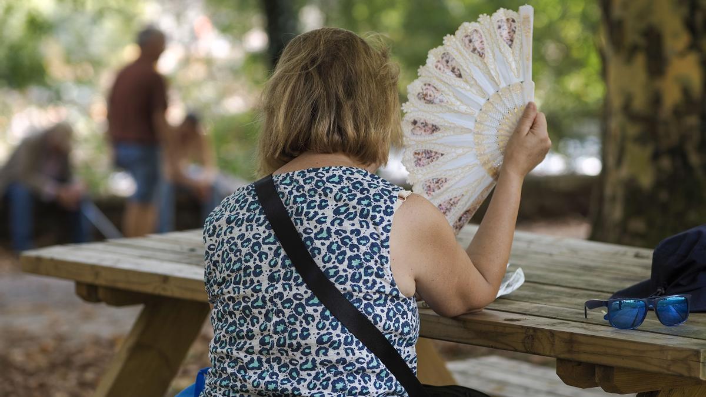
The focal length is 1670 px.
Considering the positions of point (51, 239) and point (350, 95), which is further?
point (51, 239)

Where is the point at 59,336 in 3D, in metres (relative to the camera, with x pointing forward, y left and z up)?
(10.01, 1.77, -0.83)

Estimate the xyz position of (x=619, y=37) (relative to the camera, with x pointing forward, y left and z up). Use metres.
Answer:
(9.35, -1.50, 0.91)

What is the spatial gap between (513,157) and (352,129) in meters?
0.50

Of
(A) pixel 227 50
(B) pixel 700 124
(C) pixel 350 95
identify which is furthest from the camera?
(A) pixel 227 50

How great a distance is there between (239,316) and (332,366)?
10.9 inches

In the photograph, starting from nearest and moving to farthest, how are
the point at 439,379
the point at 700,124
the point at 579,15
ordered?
the point at 439,379 → the point at 700,124 → the point at 579,15

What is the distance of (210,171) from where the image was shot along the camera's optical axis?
16.2m

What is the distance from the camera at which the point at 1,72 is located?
20984 millimetres

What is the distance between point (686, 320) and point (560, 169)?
2169 cm

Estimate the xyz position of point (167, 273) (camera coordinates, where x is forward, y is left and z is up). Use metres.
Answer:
(4.61, 0.51, -0.21)

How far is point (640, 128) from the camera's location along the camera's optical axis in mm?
9281

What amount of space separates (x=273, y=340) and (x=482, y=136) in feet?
3.02

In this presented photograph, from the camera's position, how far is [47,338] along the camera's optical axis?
9867 millimetres

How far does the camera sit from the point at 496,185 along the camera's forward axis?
3775 millimetres

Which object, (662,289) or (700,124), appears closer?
(662,289)

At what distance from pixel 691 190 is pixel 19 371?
3.69m

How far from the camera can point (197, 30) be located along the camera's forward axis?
26.6m

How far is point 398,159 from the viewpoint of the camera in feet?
62.8

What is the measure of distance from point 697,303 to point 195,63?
24.4m

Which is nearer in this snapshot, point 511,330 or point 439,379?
point 511,330

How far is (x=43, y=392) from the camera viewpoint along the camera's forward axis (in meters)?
7.93

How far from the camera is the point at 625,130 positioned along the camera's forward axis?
9.41 meters
